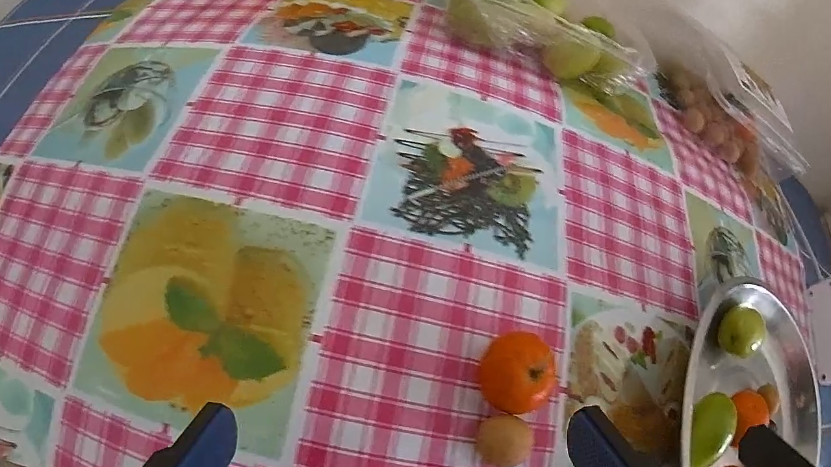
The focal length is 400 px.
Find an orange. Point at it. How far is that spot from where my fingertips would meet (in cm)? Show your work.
Where the fingertips would meet: pixel (397, 392), depth ≈ 13.1 cm
Orange: pixel (516, 366), depth ≈ 16.4 cm
Ahead = object depth − fingertip depth = 16.4 − 13.1 = 3.3 cm
Right of the fingertips ≈ 5.1 cm
Down from the fingertips ≈ -0.1 cm
Straight-line distance = √(ahead² + right² + down²) = √(3.3² + 5.1² + (-0.1)²) = 6.1 cm
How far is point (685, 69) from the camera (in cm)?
33.3
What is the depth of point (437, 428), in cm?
17.7
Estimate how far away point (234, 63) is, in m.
0.231
